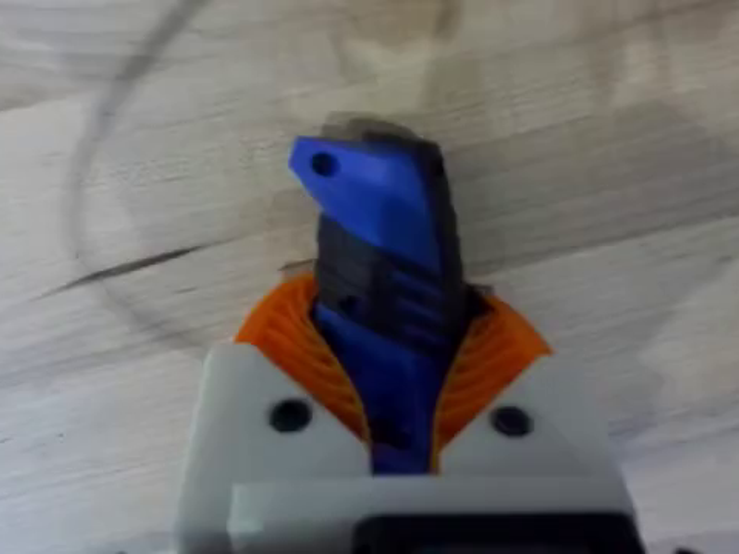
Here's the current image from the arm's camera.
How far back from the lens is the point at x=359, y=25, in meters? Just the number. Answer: 0.168
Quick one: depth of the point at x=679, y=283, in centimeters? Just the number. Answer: 19.8
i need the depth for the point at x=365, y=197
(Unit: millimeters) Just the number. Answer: 170
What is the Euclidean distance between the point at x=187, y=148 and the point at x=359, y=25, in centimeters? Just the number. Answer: 6.7
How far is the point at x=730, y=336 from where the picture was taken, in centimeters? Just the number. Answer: 20.5
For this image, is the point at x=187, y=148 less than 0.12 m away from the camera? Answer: No
